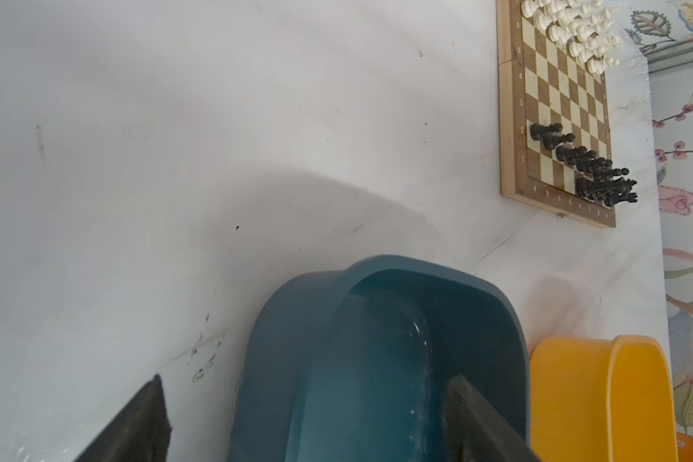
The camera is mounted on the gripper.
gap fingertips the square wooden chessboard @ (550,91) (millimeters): 425
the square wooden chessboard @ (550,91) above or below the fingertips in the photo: above
